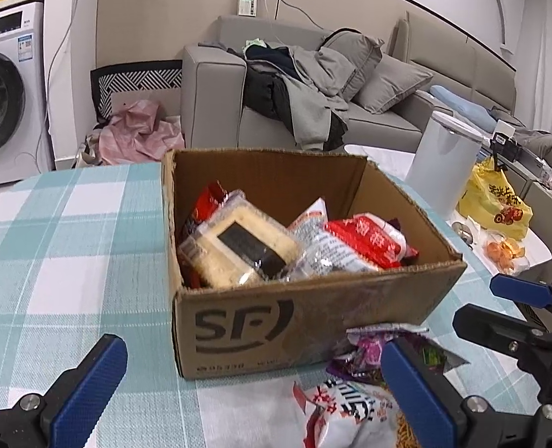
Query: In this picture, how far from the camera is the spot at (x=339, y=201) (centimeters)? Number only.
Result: 33
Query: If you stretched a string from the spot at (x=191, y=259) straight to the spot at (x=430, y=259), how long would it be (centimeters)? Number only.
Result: 18
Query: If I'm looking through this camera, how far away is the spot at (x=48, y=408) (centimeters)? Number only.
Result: 5
